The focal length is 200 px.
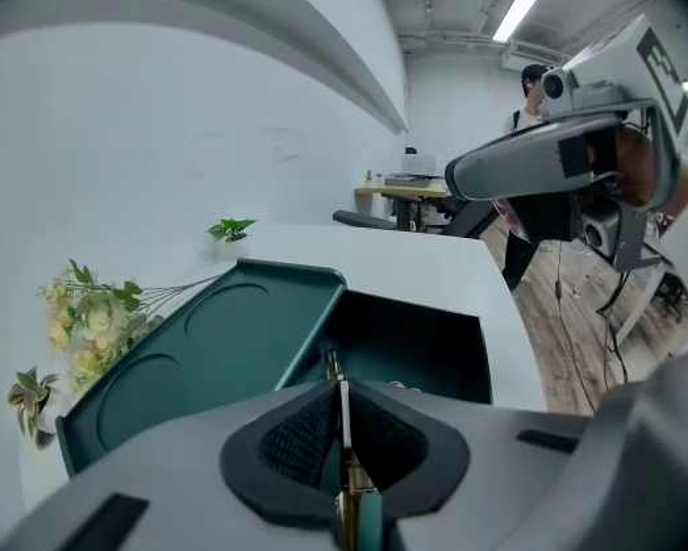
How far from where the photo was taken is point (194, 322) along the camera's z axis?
0.478 ft

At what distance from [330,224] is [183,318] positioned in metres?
0.932

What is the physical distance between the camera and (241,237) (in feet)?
1.322

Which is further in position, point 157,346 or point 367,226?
point 367,226

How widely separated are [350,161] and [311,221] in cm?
59.2

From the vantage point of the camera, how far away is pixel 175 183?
30.3 centimetres

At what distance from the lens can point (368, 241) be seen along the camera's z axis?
443 millimetres

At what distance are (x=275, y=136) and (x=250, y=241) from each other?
0.368 meters

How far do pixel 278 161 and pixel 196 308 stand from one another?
593 millimetres

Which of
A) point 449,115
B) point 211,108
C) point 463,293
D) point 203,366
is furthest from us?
point 449,115

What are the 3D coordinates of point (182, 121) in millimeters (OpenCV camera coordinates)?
(-330, -321, 273)

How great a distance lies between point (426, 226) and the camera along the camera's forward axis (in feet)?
7.993

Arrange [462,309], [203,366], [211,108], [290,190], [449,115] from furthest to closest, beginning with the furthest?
[449,115], [290,190], [211,108], [462,309], [203,366]

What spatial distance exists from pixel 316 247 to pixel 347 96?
3.791 ft

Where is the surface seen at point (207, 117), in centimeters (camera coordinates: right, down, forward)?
(-30.8, -36.3, 32.2)

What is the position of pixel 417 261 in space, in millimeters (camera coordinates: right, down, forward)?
(135, -26, 351)

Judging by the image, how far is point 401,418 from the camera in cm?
6.2

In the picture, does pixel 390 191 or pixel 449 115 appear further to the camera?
pixel 449 115

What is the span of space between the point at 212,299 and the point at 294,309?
0.301 ft

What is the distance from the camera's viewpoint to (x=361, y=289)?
0.957 feet

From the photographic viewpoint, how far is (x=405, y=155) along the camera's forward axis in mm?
2177

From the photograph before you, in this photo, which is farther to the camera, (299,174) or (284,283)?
(299,174)

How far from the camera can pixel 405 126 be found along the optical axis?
2602 millimetres
